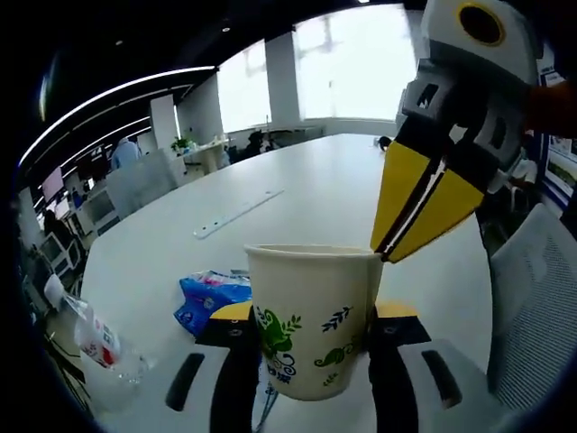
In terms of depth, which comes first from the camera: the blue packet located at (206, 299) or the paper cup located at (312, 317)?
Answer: paper cup
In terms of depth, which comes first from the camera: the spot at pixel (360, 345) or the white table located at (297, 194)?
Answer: spot at pixel (360, 345)
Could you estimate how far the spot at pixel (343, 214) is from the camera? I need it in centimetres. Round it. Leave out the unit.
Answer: 43
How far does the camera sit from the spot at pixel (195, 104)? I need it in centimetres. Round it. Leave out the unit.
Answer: 405
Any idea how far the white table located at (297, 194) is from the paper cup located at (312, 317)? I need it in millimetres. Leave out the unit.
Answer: 497
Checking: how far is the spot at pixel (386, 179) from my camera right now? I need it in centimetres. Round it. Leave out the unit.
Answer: 8
